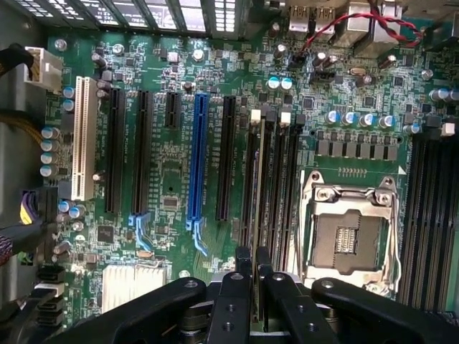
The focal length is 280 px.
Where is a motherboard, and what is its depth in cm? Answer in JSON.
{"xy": [201, 147], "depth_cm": 20.1}
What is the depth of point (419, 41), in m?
0.20
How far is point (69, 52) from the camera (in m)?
0.20
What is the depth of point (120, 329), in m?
0.08
